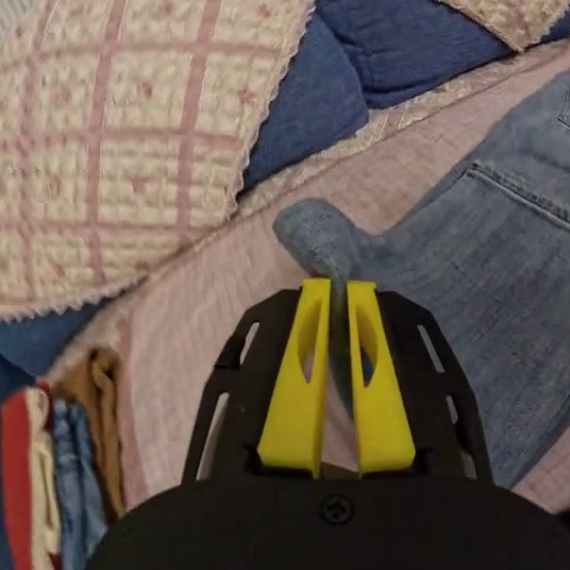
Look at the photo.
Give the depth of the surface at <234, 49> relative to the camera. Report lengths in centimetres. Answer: About 42.9 centimetres.
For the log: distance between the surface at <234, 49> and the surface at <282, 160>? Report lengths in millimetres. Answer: About 227 millimetres.
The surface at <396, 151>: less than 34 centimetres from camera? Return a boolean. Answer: False
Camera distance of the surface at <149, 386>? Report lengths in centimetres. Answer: About 44.8 centimetres.
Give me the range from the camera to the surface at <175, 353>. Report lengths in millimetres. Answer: About 459 millimetres.
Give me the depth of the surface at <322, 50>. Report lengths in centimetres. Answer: About 47.4 centimetres.
